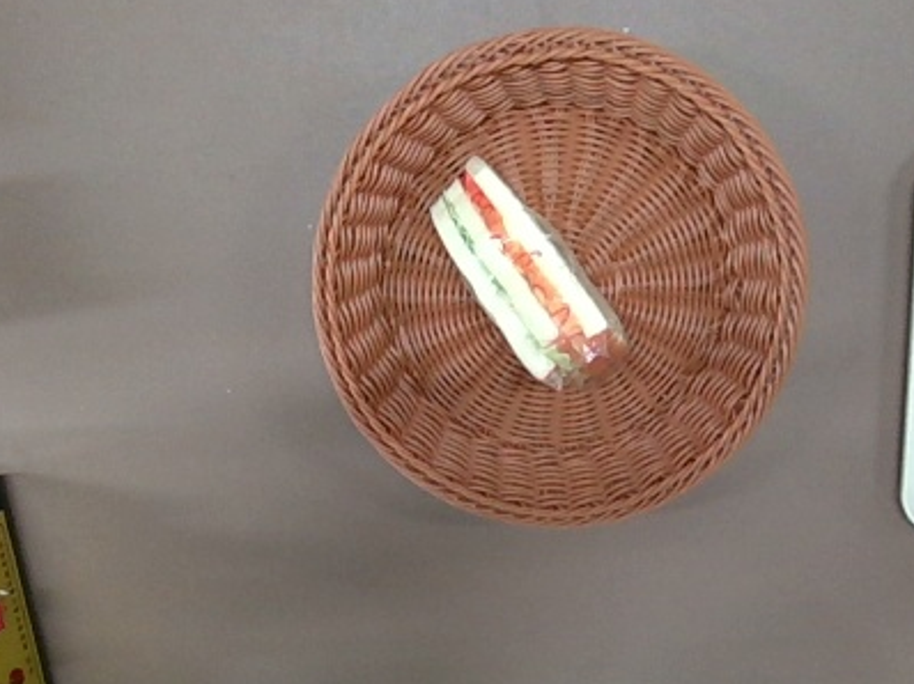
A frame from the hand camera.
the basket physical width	0.289m
